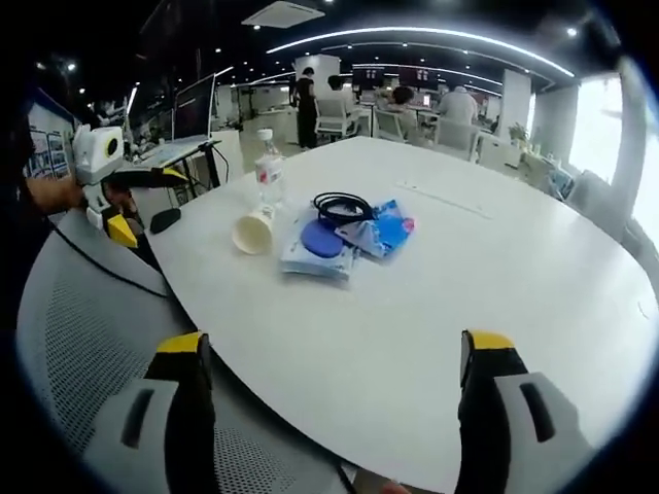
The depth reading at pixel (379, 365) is 21 cm.
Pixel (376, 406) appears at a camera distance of 17 cm.
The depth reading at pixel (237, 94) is 426 cm.
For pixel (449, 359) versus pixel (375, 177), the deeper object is pixel (375, 177).
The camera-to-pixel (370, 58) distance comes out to 379 cm.
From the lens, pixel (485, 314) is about 24 cm away.
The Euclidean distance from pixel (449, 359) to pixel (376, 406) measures 10 cm.
